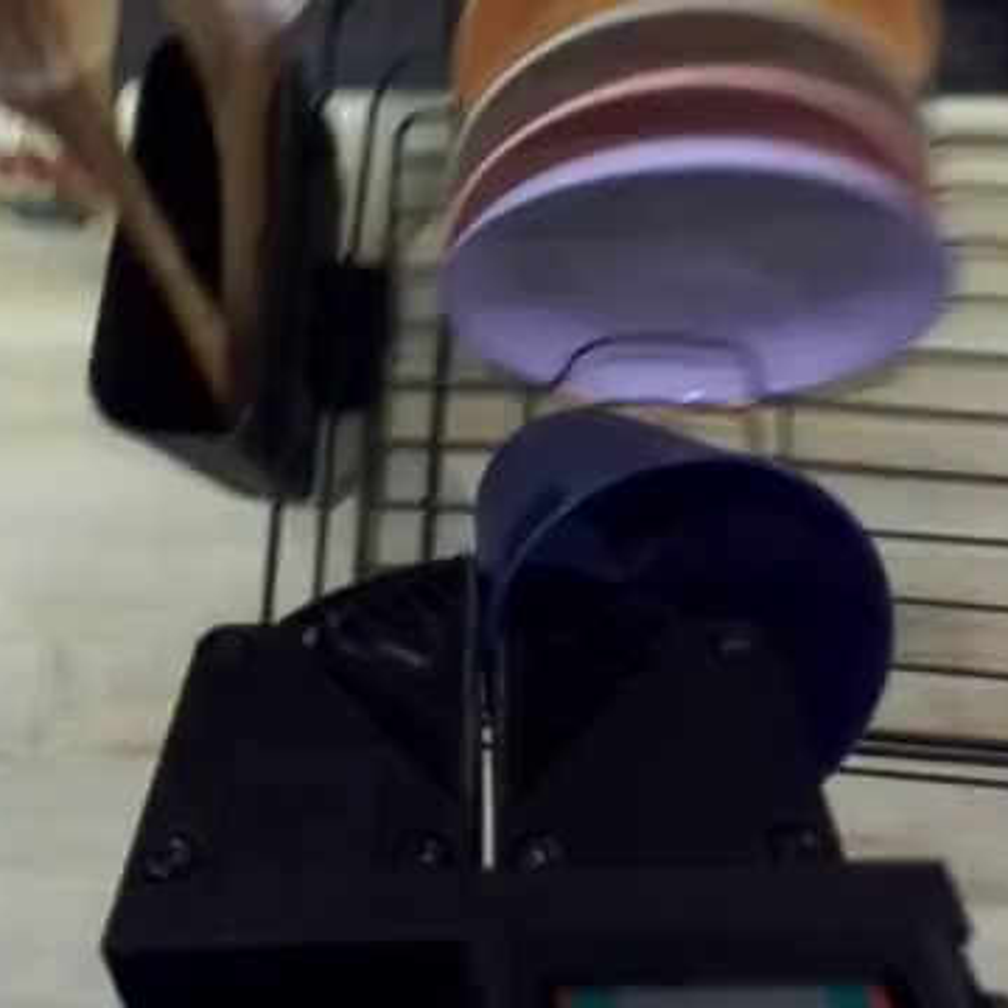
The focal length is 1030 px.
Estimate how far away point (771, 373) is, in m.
0.422
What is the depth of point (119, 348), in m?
0.340
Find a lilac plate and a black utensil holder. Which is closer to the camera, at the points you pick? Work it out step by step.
Lilac plate: at (704, 270), depth ≈ 38.2 cm
Black utensil holder: at (250, 443), depth ≈ 33.4 cm
Comparison: 33.4 < 38.2
Closer to the camera: black utensil holder
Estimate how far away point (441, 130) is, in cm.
49.2
